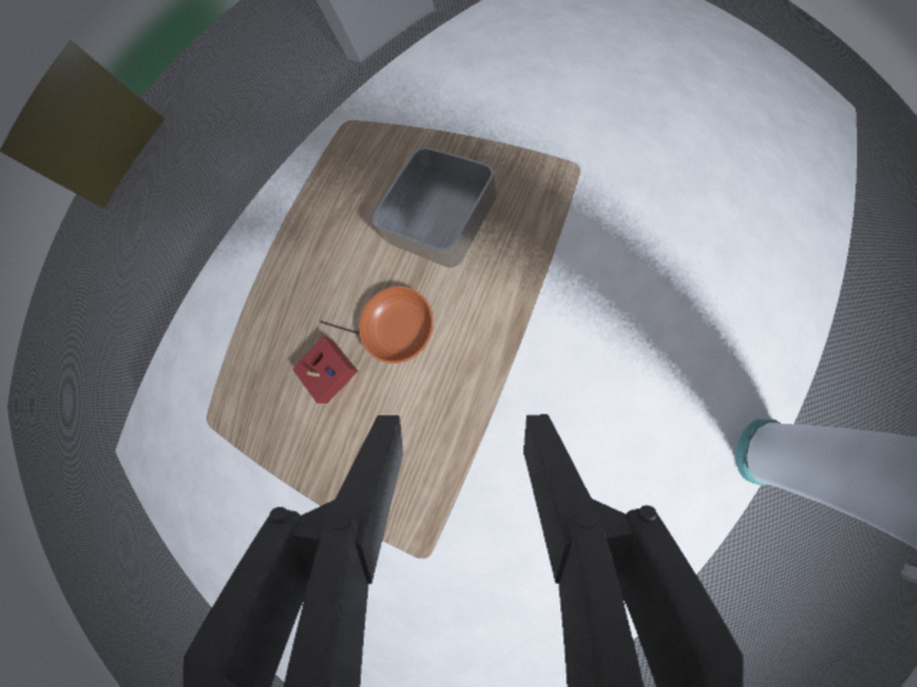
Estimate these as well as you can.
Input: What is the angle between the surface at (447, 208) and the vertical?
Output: approx. 90 deg
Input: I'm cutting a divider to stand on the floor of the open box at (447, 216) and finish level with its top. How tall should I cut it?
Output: approx. 2.0 inches
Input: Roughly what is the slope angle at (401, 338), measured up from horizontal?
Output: approx. 1 deg
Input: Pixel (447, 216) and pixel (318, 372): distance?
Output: approx. 10.6 inches
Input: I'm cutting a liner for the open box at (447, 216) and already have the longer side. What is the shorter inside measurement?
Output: approx. 4.5 inches
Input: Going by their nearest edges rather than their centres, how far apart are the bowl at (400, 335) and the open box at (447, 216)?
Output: approx. 1.9 inches
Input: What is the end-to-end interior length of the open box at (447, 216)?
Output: approx. 5.1 inches
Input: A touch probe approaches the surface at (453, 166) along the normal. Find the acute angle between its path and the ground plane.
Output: approx. 0 deg
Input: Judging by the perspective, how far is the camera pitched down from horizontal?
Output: approx. 77 deg
